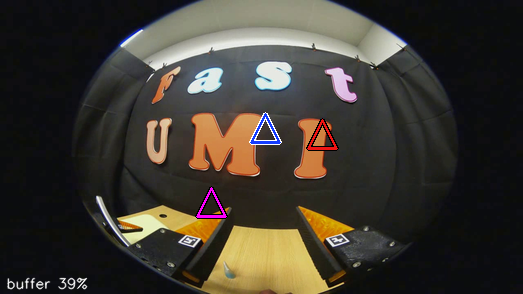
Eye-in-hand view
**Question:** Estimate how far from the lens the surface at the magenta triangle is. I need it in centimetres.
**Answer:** Roughly 60.1 centimeters from the viewpoint.

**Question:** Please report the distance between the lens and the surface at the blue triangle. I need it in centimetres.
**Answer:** Close to 56.1 centimeters.

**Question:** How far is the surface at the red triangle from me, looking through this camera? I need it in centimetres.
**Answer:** Depth: 54.9 centimeters.

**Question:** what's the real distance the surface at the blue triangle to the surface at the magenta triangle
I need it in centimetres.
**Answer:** My estimate is 49.6 centimeters.

